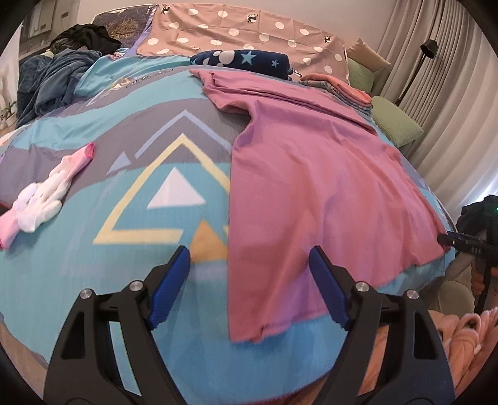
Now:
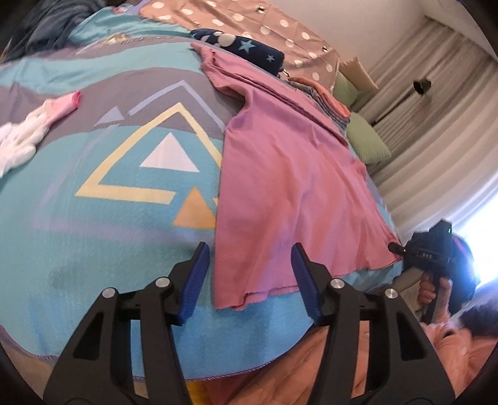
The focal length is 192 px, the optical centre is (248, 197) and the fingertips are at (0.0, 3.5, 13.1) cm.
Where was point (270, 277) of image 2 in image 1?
[293, 302]
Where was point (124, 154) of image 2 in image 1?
[132, 198]
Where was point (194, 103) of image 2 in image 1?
[198, 131]
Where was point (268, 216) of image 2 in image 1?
[287, 235]
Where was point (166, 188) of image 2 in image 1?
[174, 225]
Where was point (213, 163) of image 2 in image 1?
[220, 189]
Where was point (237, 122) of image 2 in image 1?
[244, 139]
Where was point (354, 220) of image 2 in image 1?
[394, 214]
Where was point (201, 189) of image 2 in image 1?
[210, 220]
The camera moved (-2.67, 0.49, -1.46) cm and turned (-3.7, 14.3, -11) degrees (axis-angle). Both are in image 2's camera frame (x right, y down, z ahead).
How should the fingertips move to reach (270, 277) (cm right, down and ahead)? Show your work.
Match in image 1: (293, 302)
Lens distortion: significant, but it mostly cancels in the depth
With the camera's turn undone = (293, 302) rotated by (3.7, -14.3, 11) degrees = (225, 287)
Shift in x = 225 - 270 = -45 px
Pixels from centre = 225 - 248 = -23 px
Depth = (focal length · move right - pixels from centre · move ahead) / shift = (192 · (-2.67) - (-23) · (-1.46)) / (-45) = (-512.64 - 33.58) / (-45) = -546.22 / (-45) = 12.1 cm
Right of the camera ≈ 1.4 cm
Down from the camera ≈ 5.4 cm
From the fingertips = (right, down, depth) - fingertips = (1.4, 5.4, 12.1) - (0.0, 3.5, 13.1) = (1.4, 1.9, -1.0) cm
Between the fingers? maybe
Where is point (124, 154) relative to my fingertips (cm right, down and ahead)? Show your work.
Match in image 1: (132, 198)
Lens distortion: significant, but it mostly cancels in the depth
With the camera's turn undone = (132, 198) rotated by (3.7, -14.3, 11) degrees = (56, 152)
Shift in x = 56 - 124 = -68 px
Pixels from centre = 56 - 248 = -192 px
Depth = (focal length · move right - pixels from centre · move ahead) / shift = (192 · (-2.67) - (-192) · (-1.46)) / (-68) = (-512.64 - 280.32) / (-68) = -792.96 / (-68) = 11.7 cm
Right of the camera ≈ -9.1 cm
Down from the camera ≈ -3.2 cm
From the fingertips = (right, down, depth) - fingertips = (-9.1, -3.2, 11.7) - (0.0, 3.5, 13.1) = (-9.1, -6.7, -1.4) cm
Between the fingers? no
